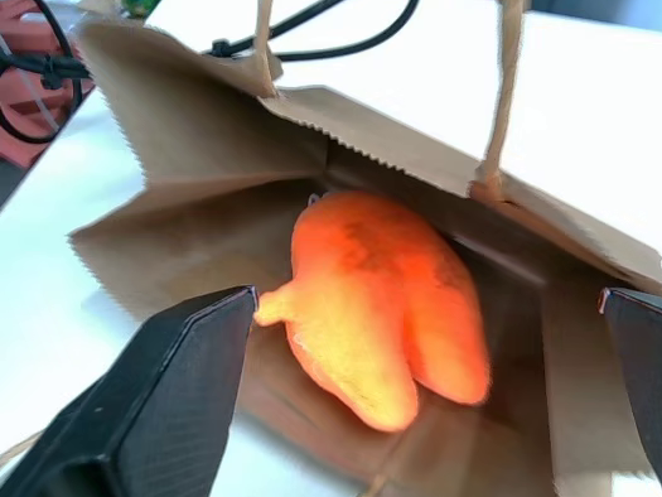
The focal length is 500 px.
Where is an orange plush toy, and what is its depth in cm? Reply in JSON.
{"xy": [376, 308], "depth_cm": 18.8}
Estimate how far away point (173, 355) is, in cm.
6.5
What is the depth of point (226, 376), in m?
0.085
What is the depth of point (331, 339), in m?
0.179
